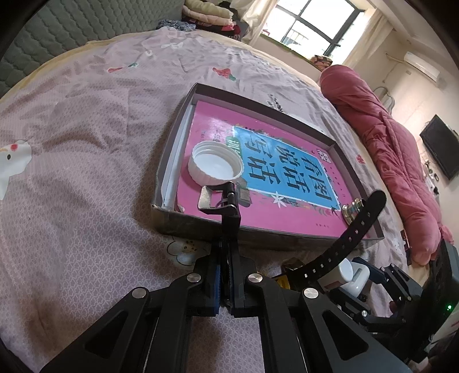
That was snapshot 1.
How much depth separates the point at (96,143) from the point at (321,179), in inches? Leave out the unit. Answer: 4.2
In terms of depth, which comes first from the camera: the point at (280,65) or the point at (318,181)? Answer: point at (318,181)
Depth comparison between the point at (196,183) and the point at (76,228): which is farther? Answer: point at (196,183)
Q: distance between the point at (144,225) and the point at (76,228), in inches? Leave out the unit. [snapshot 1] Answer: 2.0
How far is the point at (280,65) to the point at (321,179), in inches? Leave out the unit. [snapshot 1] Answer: 48.5
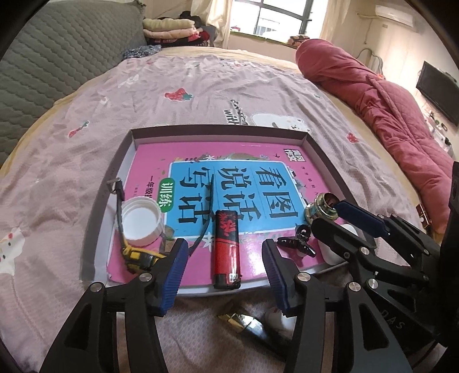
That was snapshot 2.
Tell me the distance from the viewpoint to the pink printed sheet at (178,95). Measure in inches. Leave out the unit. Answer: 15.1
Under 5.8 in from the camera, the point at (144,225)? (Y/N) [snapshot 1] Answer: Y
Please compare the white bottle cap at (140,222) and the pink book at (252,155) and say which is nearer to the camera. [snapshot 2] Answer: white bottle cap
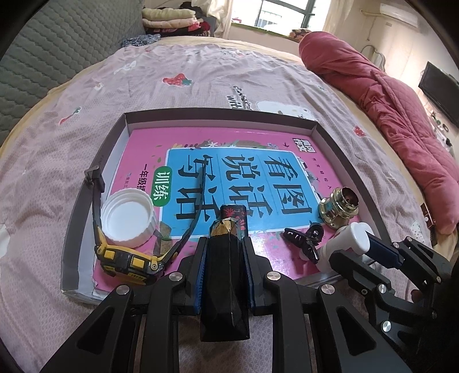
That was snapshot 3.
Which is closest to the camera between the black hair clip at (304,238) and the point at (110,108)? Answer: black hair clip at (304,238)
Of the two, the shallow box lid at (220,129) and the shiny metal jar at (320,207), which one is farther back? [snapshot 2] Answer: shallow box lid
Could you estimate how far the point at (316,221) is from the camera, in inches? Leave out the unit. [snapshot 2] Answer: 5.2
